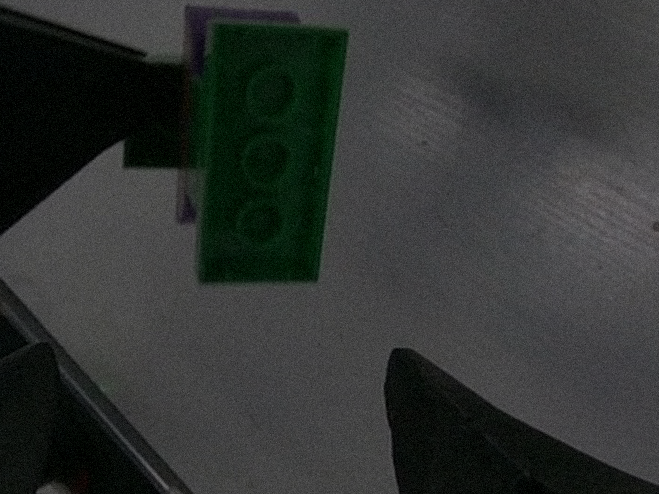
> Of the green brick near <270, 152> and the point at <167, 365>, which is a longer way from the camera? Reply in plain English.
The point at <167, 365> lies farther out.
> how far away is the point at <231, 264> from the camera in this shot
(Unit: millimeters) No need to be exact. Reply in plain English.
Close to 183 mm.
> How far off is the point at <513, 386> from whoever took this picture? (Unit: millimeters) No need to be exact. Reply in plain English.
That's 289 mm.
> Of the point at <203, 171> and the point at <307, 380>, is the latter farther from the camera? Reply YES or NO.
YES
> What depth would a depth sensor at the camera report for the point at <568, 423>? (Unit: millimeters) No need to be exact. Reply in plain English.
About 279 mm.
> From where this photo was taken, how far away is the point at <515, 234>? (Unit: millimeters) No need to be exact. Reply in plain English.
Its depth is about 276 mm.
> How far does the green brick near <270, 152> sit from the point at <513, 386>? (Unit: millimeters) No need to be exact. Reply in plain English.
They're about 160 mm apart.
